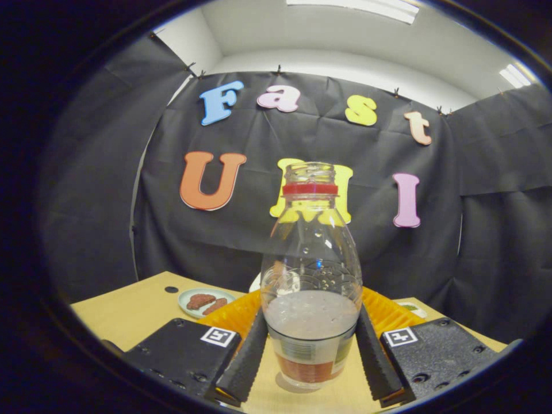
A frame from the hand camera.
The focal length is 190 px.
Which lies at a shorter distance from the camera: the spot at (403, 153) or the ribbed orange tray located at (393, 313)?
the ribbed orange tray located at (393, 313)
Distance of the spot at (229, 246) from the lens? Round it.
76 cm
Which of the small pale green plate located at (186, 301) and the spot at (353, 144) is at the front, depth-wise?
the small pale green plate located at (186, 301)
Camera-to-spot at (390, 219) range? Round it.
72 cm
